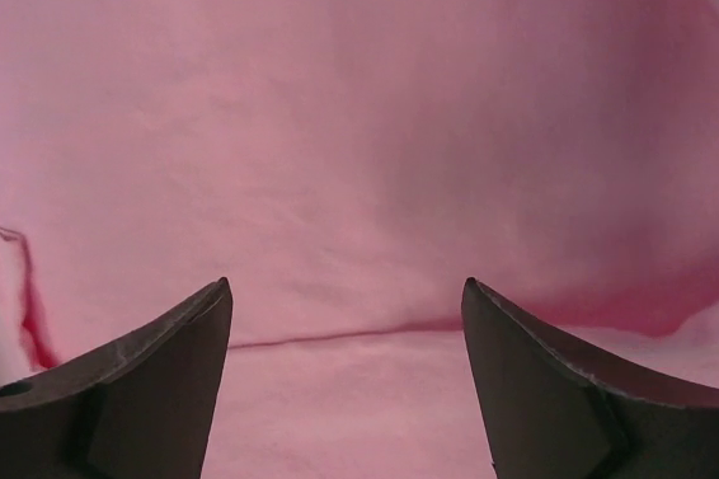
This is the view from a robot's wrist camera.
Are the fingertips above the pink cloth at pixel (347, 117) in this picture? No.
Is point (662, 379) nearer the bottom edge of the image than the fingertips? Yes.
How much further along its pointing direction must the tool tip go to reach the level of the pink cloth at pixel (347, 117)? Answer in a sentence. Along the gripper's pointing direction, the pink cloth at pixel (347, 117) lies ahead of the fingertips by 76mm.
